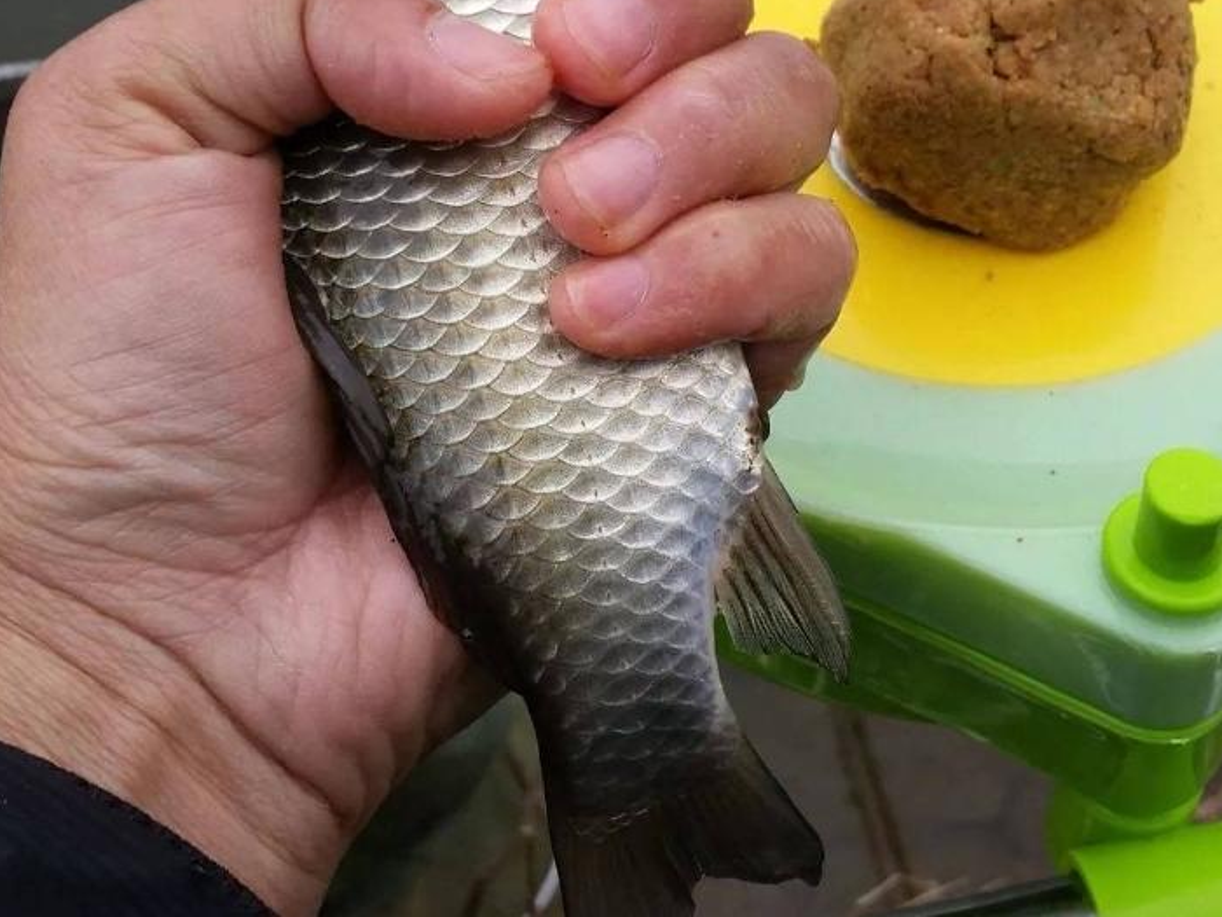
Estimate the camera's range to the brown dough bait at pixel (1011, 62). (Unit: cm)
34.7 cm.
